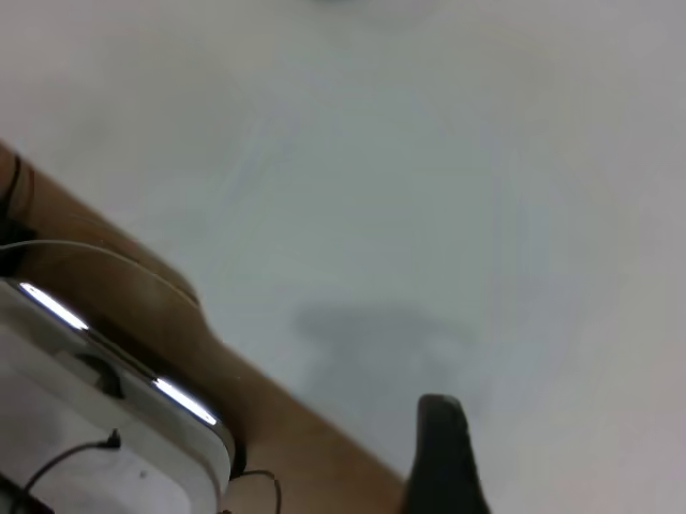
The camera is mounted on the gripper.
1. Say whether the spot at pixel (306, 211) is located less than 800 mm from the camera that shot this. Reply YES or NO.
YES
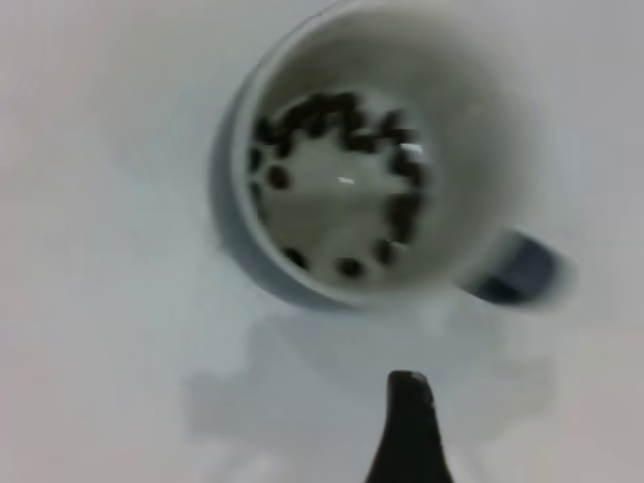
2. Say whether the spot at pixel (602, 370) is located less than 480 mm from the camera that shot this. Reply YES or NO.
YES
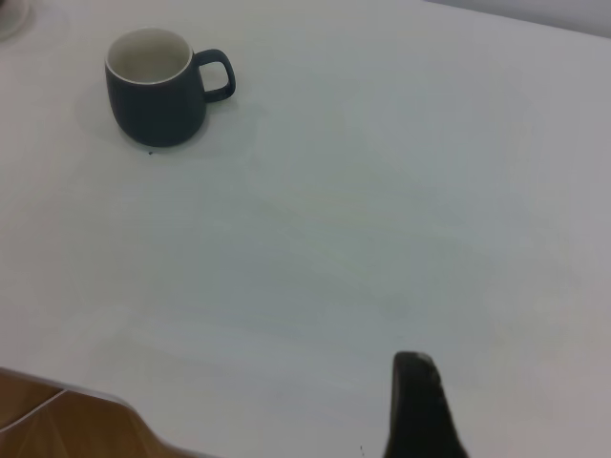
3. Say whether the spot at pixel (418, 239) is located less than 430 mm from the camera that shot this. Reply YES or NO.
NO
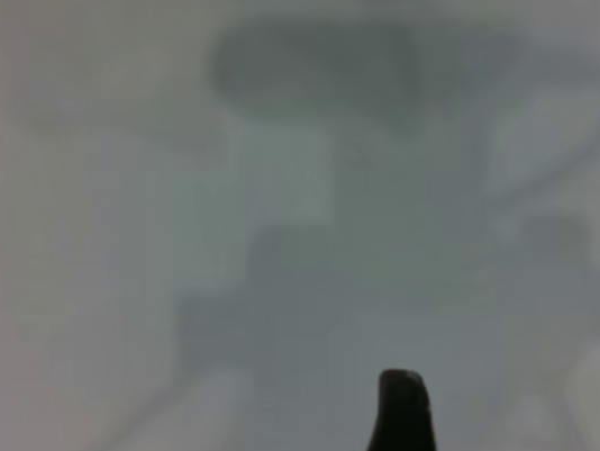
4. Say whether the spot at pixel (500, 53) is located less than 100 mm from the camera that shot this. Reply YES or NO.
NO
